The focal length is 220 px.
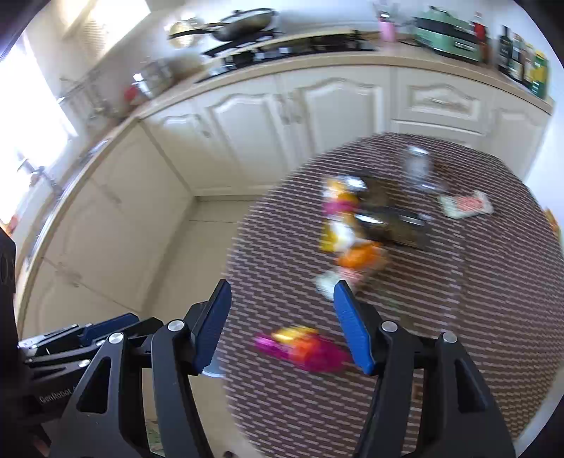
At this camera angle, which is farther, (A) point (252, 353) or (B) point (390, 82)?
(B) point (390, 82)

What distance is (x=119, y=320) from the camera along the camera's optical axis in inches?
5.14

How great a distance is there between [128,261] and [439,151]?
130.4 centimetres

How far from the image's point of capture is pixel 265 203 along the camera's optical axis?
334 millimetres

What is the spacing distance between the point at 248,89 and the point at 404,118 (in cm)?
60.4

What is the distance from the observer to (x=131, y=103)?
114.5 centimetres

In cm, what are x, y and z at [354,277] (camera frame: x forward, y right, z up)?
(22.0, 7.8, -5.2)

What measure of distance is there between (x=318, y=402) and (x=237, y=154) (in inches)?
41.42

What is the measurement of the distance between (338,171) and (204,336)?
1.032ft

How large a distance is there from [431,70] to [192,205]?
60.34 inches

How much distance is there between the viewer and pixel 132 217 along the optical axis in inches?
37.46

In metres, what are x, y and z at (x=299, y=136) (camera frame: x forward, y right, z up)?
(0.859, 0.076, 0.388)

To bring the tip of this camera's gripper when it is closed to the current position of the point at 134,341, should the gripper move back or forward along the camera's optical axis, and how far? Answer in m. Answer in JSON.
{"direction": "back", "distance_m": 0.063}

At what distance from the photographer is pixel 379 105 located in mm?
636

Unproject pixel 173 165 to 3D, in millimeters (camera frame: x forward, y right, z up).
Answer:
(1192, -673, 392)

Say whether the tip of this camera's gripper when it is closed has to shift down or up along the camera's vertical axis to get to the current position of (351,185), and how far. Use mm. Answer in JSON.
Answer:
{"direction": "up", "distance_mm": 95}

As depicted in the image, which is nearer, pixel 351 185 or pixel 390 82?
pixel 351 185

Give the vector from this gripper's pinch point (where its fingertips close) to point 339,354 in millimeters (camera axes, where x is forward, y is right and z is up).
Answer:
(52, 55, -86)

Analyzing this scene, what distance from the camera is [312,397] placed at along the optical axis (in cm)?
16.7

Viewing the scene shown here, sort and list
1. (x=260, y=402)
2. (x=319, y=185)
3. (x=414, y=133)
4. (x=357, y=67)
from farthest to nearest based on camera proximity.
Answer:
1. (x=414, y=133)
2. (x=357, y=67)
3. (x=319, y=185)
4. (x=260, y=402)

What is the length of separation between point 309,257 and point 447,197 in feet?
0.73

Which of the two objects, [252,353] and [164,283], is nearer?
[252,353]

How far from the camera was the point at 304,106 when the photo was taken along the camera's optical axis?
2.384 feet

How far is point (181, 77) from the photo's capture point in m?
1.15

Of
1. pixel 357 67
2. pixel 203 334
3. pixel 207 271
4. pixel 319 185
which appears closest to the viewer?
pixel 203 334

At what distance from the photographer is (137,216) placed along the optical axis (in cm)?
98.0

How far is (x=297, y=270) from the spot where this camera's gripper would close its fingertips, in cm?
12.7
